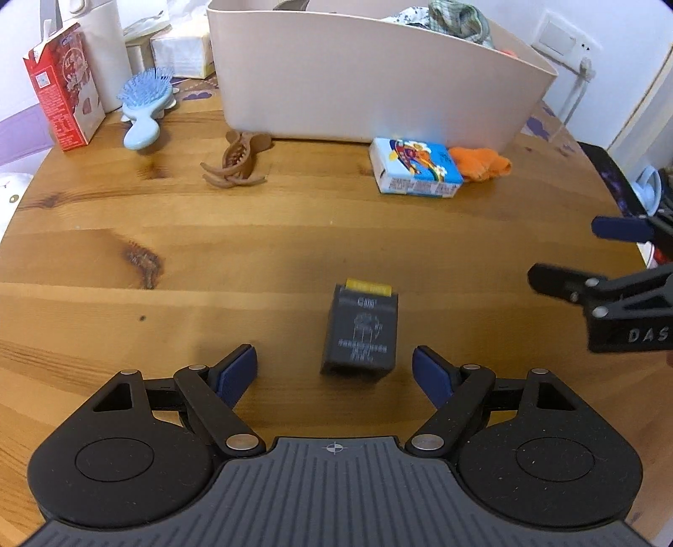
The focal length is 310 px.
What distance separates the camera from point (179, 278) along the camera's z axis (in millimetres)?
180

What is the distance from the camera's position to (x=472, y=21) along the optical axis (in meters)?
0.167

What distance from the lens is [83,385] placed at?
13.7 centimetres

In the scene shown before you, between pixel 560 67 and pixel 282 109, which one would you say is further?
pixel 560 67

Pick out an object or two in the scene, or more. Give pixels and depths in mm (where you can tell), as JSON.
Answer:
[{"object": "brown hair clip", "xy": [235, 162], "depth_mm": 218}, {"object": "blue hairbrush", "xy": [145, 110], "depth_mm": 230}, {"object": "orange sock", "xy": [483, 164], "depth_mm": 236}, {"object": "red carton", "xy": [63, 88]}, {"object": "wooden table", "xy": [126, 219], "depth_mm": 195}, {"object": "beige bin", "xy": [357, 80], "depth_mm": 187}]

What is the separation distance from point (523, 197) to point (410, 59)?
176mm

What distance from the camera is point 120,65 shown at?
22.6 centimetres

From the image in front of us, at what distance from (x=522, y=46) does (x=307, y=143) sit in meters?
0.258

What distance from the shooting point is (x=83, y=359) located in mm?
144

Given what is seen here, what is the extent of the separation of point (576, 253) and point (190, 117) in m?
0.400

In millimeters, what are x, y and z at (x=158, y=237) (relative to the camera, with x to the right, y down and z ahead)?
(-121, -26, 191)

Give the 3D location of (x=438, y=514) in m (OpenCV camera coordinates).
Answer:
(0.018, 0.041, 0.040)

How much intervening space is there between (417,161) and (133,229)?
21.9 centimetres

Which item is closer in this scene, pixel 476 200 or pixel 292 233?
pixel 292 233

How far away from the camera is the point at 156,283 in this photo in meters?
0.176

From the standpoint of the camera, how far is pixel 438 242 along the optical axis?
217 mm

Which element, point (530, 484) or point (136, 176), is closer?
point (530, 484)

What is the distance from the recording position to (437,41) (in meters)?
0.153
